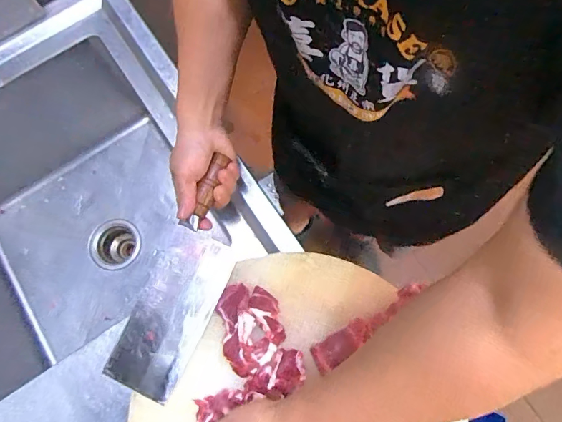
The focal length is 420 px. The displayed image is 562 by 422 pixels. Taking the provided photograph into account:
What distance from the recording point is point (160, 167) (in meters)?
0.935

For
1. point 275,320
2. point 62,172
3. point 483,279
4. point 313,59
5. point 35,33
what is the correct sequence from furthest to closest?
point 62,172 → point 35,33 → point 275,320 → point 313,59 → point 483,279

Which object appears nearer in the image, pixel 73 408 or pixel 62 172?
pixel 73 408

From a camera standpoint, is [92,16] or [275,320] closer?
[275,320]

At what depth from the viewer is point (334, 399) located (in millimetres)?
358

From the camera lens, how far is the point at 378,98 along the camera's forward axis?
11.76 inches

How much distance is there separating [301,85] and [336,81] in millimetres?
176

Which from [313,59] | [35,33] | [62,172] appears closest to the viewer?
[313,59]

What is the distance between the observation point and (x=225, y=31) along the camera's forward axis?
1.564ft

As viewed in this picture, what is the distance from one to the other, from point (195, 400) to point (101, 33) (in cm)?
61.3

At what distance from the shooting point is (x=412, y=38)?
9.35 inches

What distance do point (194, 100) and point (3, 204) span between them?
64.5cm

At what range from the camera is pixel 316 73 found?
338 mm

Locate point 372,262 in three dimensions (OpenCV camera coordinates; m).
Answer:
(0.268, 0.152, 1.213)

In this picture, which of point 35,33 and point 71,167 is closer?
point 35,33

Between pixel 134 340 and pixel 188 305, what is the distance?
7.6 cm

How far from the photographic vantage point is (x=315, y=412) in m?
0.366

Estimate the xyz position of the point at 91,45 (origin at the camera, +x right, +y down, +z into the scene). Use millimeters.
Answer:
(-337, -294, 741)

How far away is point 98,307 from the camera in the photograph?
867 mm

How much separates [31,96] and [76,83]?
0.356 feet

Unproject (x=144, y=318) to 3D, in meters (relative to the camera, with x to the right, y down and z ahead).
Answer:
(-0.169, 0.134, 0.521)

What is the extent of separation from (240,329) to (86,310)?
1.675 ft

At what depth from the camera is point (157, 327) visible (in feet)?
1.702
